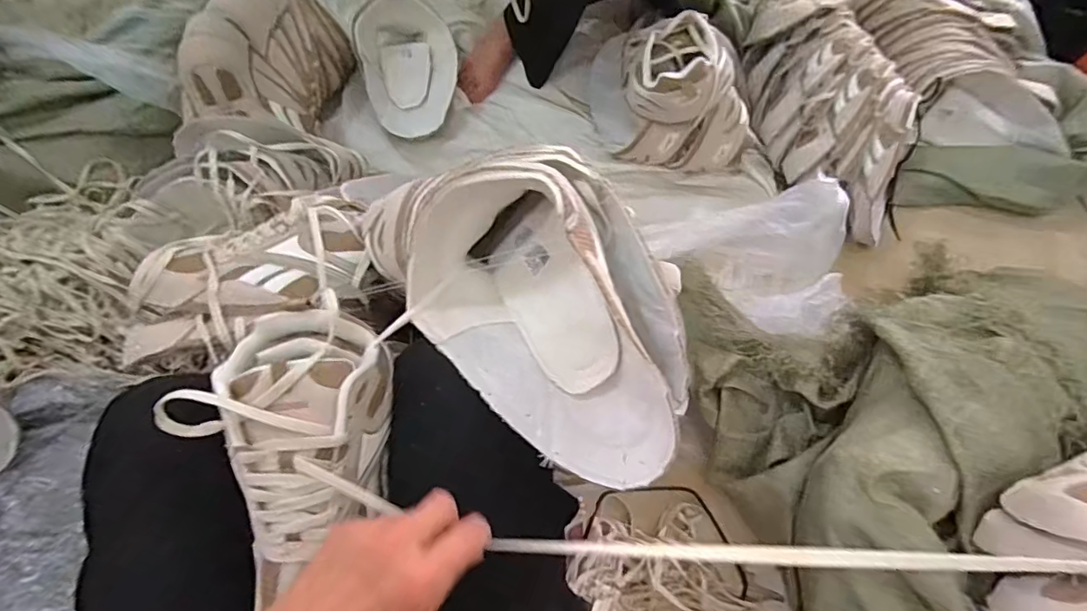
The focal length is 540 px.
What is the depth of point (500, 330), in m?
0.329
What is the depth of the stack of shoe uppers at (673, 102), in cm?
88.1
